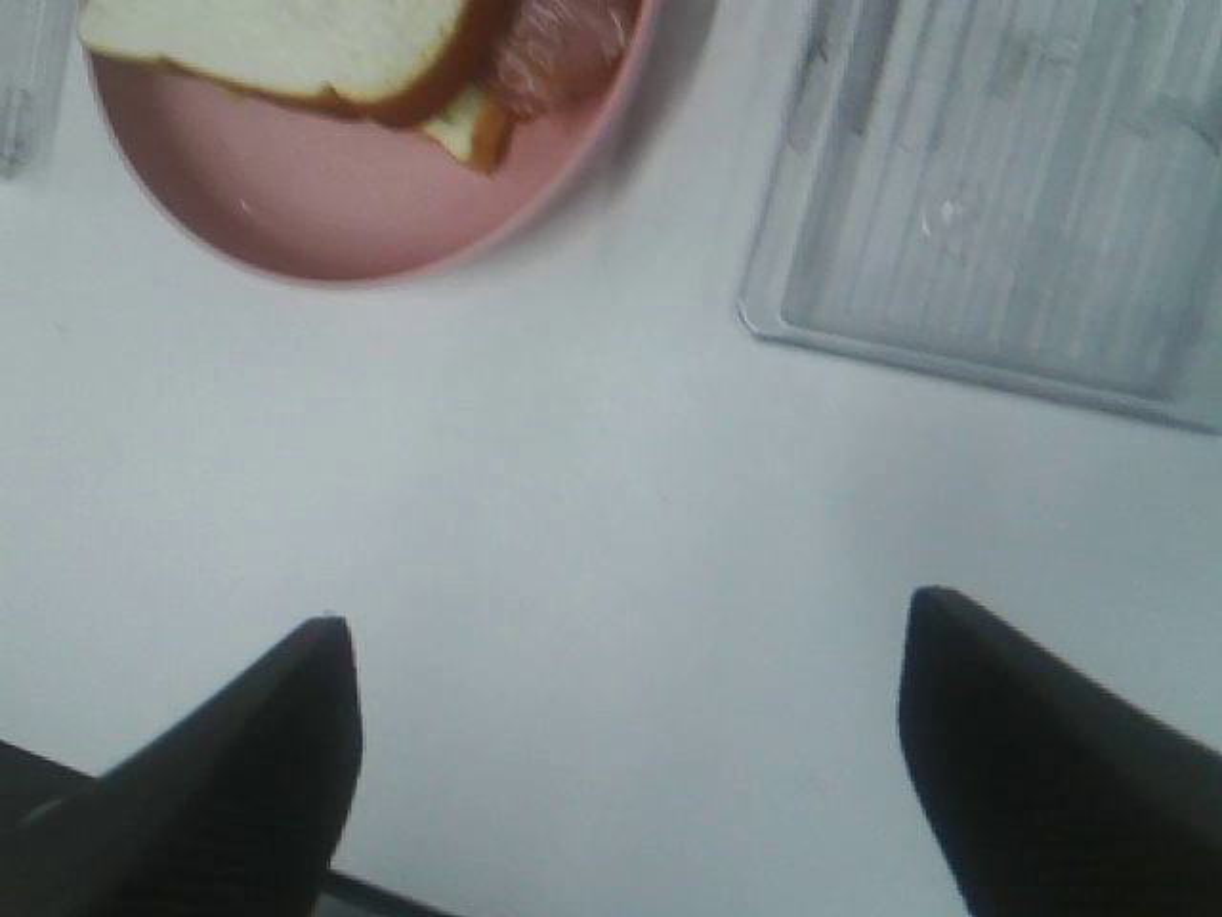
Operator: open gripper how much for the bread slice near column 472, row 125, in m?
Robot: 0.024 metres.
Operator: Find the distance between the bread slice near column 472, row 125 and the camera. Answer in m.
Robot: 0.300 metres.
